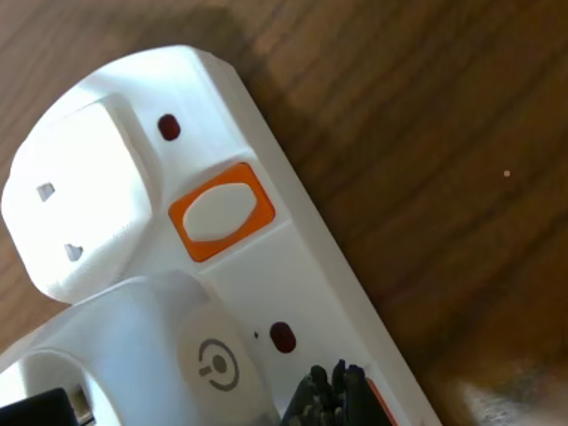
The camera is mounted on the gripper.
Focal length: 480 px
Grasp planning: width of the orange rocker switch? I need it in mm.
15mm
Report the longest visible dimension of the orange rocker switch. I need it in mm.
22mm
